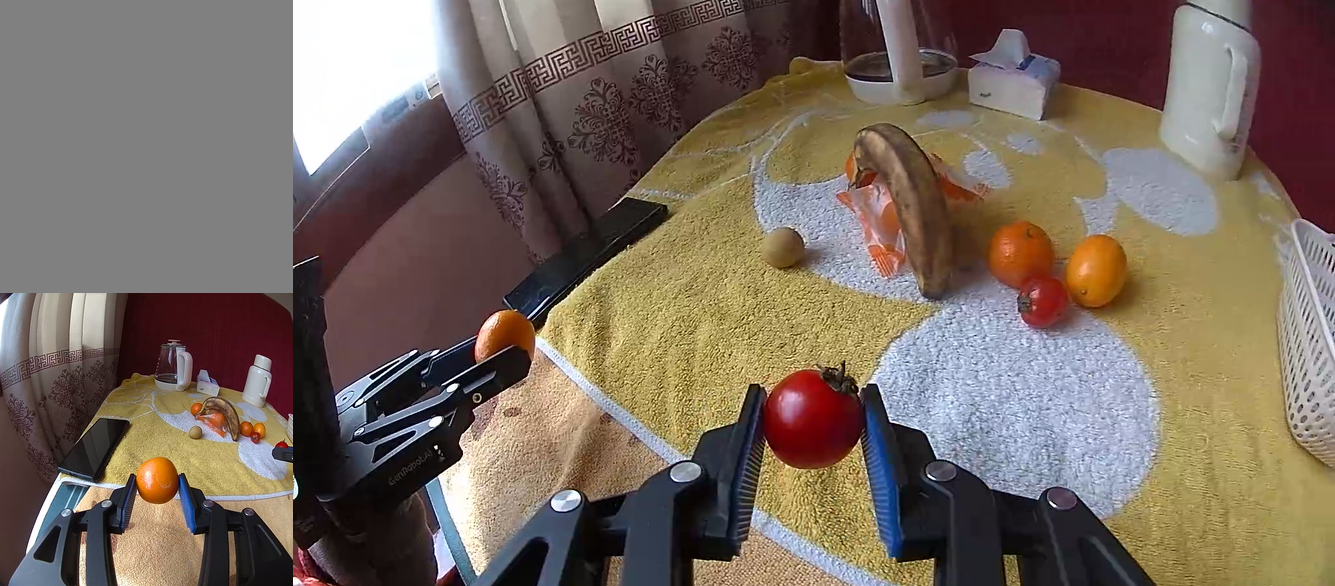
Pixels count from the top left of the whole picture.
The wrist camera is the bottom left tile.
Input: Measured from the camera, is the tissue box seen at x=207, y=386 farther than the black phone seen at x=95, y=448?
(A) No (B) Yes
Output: B
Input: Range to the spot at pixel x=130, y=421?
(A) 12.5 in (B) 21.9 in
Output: A
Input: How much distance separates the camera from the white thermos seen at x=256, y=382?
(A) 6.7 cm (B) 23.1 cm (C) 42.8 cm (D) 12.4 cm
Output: C
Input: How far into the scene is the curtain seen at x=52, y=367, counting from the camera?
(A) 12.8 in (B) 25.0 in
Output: A
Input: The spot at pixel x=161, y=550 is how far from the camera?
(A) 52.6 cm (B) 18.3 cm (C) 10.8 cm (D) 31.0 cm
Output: C
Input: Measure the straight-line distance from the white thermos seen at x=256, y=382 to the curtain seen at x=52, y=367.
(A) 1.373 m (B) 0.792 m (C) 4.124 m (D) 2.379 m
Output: B
